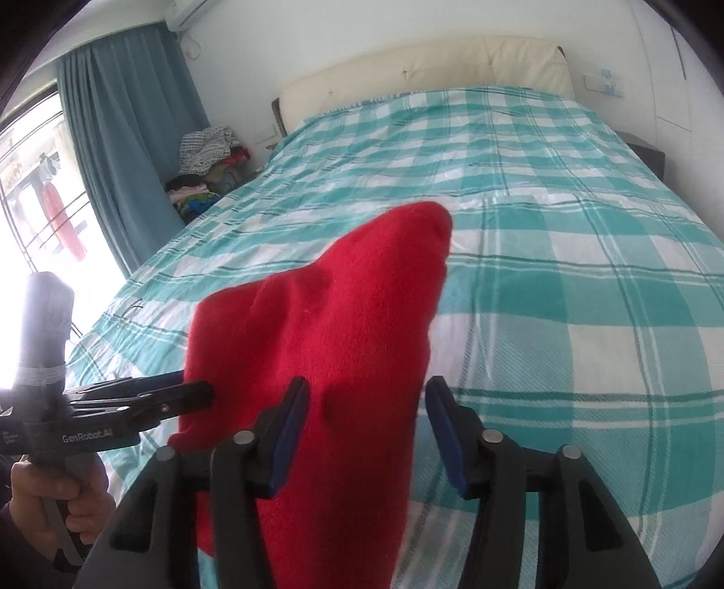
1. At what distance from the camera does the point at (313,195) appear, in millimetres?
About 707 mm.
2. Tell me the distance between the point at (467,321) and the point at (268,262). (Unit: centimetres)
About 36.3 cm.
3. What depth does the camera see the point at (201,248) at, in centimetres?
About 69.8 cm.
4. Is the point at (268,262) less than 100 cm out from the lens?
Yes.
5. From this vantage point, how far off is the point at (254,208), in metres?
About 0.809 m.
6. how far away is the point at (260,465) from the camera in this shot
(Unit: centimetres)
About 6.6 cm.
